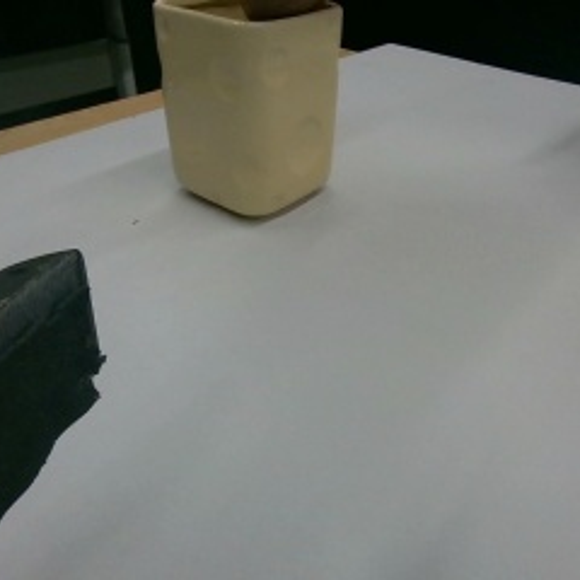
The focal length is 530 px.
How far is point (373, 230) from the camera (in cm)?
31.6
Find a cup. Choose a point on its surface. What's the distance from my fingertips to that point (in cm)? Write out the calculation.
Where the fingertips would meet: pixel (365, 299), depth ≈ 11.2 cm
Cup: pixel (250, 71), depth ≈ 25.7 cm
Ahead = object depth - fingertip depth = 25.7 - 11.2 = 14.5 cm
Right of the fingertips ≈ -4.4 cm
Down from the fingertips ≈ -10.9 cm
Distance = sqrt(ahead^2 + right^2 + down^2) = sqrt(14.5^2 + (-4.4)^2 + (-10.9)^2) = 18.7 cm
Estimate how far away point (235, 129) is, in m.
0.276
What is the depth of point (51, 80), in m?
1.654
